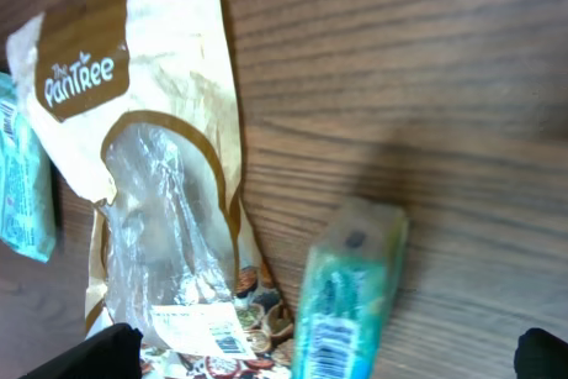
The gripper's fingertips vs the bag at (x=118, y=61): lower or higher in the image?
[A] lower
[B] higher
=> [A] lower
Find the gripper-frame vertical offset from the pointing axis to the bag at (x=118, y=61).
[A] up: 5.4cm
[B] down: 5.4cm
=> [A] up: 5.4cm
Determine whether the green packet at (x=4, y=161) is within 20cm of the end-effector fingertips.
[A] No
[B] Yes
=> [A] No
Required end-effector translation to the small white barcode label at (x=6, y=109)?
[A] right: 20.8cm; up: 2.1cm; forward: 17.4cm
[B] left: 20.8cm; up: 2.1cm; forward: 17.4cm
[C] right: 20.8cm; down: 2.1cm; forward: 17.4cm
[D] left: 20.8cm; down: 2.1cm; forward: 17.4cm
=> [B] left: 20.8cm; up: 2.1cm; forward: 17.4cm
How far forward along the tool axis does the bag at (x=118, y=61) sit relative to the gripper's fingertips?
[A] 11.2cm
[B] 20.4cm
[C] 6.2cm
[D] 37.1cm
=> [A] 11.2cm
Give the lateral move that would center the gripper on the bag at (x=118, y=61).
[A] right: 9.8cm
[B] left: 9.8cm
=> [B] left: 9.8cm
